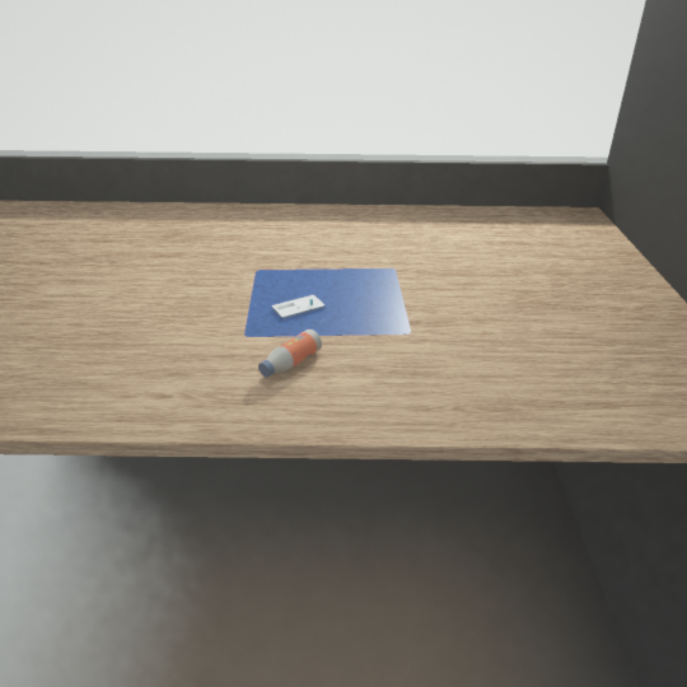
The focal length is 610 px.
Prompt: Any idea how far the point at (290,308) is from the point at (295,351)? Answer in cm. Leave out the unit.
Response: 21.8

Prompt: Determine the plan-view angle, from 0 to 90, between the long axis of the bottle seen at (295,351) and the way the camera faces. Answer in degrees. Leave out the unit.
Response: 40

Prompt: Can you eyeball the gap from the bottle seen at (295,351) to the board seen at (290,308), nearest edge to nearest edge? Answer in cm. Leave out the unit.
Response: 11.4

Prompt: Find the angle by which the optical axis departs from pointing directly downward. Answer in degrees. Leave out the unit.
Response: 57

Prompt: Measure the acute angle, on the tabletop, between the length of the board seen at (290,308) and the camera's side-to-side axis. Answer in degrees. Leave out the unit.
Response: 29

